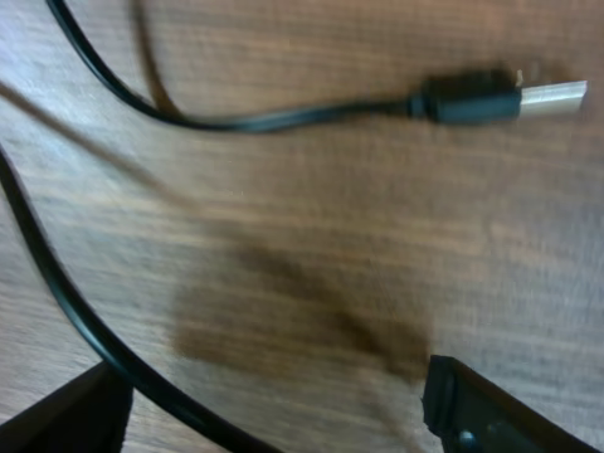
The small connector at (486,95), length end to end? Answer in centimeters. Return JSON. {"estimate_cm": 3.8}
